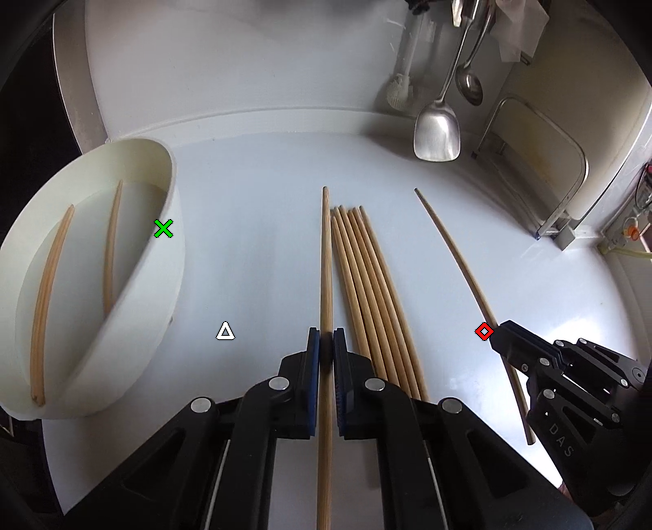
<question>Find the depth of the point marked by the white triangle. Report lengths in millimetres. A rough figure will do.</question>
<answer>176 mm.</answer>
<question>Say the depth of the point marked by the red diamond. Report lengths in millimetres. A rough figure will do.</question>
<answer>200 mm.</answer>
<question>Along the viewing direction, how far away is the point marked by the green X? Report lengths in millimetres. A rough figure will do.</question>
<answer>123 mm.</answer>
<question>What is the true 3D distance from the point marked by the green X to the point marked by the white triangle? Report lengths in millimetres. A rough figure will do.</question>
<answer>89 mm.</answer>
